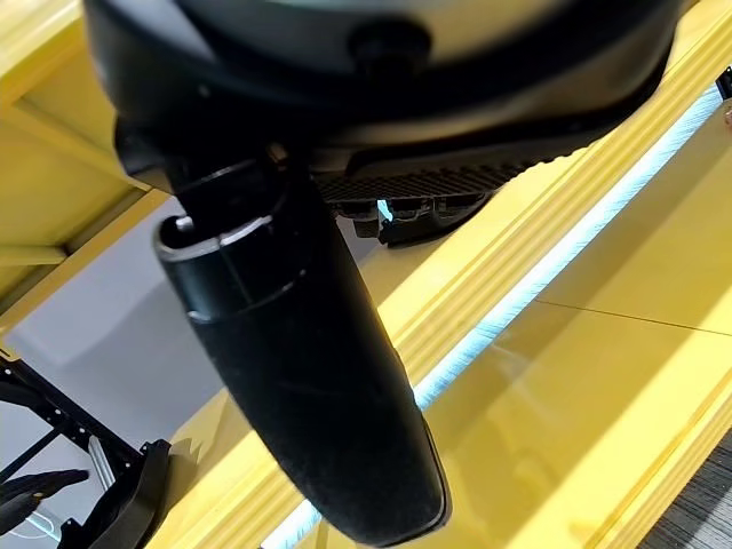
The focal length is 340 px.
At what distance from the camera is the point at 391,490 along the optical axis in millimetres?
68

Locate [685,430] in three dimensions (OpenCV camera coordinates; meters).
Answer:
(0.354, 0.163, 0.374)

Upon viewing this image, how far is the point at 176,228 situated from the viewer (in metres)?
0.06

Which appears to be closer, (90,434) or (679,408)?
(679,408)

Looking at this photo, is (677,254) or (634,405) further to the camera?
(677,254)

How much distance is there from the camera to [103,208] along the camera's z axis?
60.7 centimetres

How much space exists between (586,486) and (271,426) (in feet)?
1.60

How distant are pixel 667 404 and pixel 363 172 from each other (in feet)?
1.74

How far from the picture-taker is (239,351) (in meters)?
0.06

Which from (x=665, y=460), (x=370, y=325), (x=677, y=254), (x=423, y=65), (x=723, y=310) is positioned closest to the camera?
(x=423, y=65)

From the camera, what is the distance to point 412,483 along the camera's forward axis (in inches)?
2.73

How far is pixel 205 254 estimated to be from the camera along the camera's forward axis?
0.05 meters

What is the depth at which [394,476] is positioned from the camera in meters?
0.07

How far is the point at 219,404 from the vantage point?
608 millimetres

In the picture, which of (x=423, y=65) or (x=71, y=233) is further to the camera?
(x=71, y=233)

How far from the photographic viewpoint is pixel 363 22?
0.04 metres

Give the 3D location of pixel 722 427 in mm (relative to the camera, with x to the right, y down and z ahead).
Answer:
(391, 158, 367)

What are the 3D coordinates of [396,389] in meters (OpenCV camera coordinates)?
(0.006, 0.021, 0.067)

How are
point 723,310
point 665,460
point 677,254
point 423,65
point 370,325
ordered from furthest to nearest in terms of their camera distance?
point 677,254 → point 723,310 → point 665,460 → point 370,325 → point 423,65

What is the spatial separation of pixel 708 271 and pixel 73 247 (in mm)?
1029

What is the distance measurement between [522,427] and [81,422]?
77.7 centimetres

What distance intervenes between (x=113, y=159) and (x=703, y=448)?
78.4 cm

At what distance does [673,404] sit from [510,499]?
22.8 centimetres
